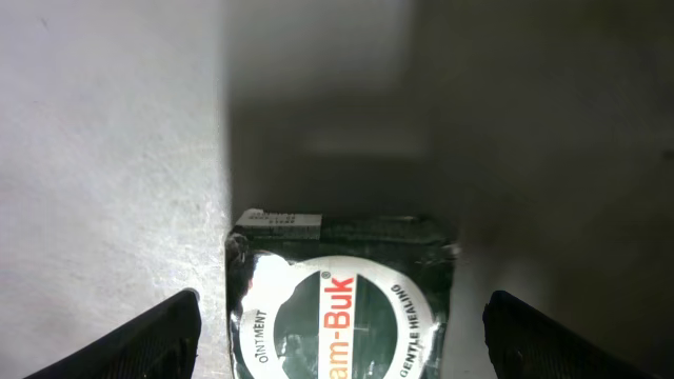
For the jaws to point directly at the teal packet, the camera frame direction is up.
